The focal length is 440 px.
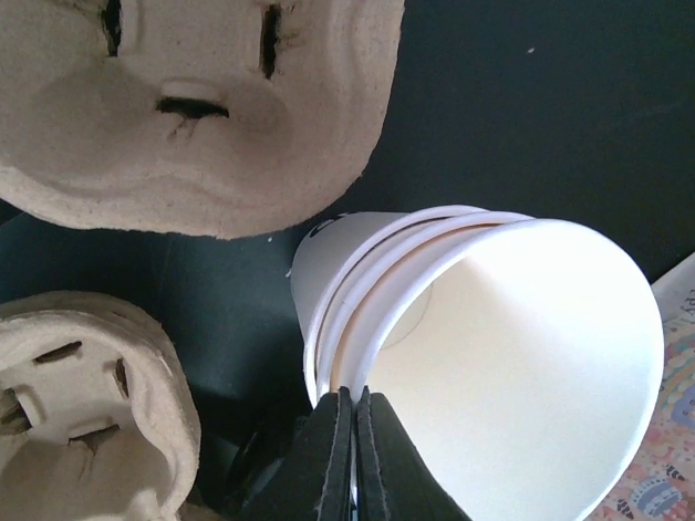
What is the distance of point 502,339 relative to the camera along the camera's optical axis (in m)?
0.161

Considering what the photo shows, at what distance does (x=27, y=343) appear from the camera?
0.149 m

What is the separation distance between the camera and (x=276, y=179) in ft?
0.379

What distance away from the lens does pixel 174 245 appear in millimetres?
213

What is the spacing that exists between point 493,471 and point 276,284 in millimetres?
137

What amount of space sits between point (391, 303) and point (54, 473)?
0.192 m

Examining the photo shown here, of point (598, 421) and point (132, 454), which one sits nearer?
point (598, 421)

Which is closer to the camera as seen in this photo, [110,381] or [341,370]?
[341,370]

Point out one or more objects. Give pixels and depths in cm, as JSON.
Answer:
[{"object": "nested cups", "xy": [526, 350], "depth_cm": 15.2}]

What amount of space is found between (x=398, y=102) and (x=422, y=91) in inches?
0.55

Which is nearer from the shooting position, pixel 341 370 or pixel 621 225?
pixel 341 370

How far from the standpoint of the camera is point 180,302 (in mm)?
221

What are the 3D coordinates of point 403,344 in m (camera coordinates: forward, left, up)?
(0.198, -0.025, -0.038)

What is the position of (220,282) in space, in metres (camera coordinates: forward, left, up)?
(0.223, 0.065, -0.011)

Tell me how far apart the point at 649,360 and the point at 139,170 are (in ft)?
0.461

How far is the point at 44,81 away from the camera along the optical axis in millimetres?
110

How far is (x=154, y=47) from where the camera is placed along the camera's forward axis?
0.427ft

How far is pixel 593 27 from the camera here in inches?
9.44
